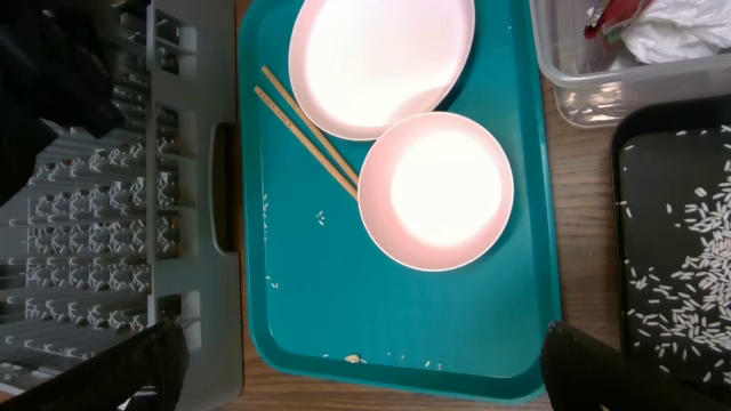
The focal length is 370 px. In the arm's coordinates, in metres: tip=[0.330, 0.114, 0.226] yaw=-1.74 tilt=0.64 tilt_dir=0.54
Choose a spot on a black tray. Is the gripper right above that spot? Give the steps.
Black tray: pixel (671, 163)
Going straight down, the gripper lands at: (488, 257)
Gap right in the picture ≈ 0.120 m
Gap up in the picture ≈ 0.069 m
Picture right, in the arm's axes = (cos(yaw), sin(yaw)) = (cos(-1.74), sin(-1.74)) = (-0.168, -0.986)
Picture up, in the arm's axes = (-sin(yaw), cos(yaw)) = (0.986, -0.168)
Move = gap right * picture right + gap up * picture up = 0.120 * (-0.168, -0.986) + 0.069 * (0.986, -0.168) = (0.048, -0.130) m
New position = tip + move = (0.330, 0.114) + (0.048, -0.130) = (0.378, -0.016) m
Length of the move = sqrt(0.048^2 + (-0.130)^2) = 0.139 m
Lined up (within 0.02 m)? 0.139 >= 0.02, so no
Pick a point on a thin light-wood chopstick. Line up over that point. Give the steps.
Thin light-wood chopstick: pixel (275, 81)
Going straight down, the gripper lands at: (488, 257)
Gap right in the picture ≈ -0.223 m
Gap up in the picture ≈ 0.183 m
Picture right, in the arm's axes = (cos(yaw), sin(yaw)) = (cos(-1.74), sin(-1.74)) = (-0.168, -0.986)
Picture up, in the arm's axes = (-sin(yaw), cos(yaw)) = (0.986, -0.168)
Move = gap right * picture right + gap up * picture up = -0.223 * (-0.168, -0.986) + 0.183 * (0.986, -0.168) = (0.218, 0.189) m
New position = tip + move = (0.330, 0.114) + (0.218, 0.189) = (0.548, 0.303) m
Length of the move = sqrt(0.218^2 + 0.189^2) = 0.289 m
Already lined up (within 0.02 m)? 0.289 >= 0.02, so no
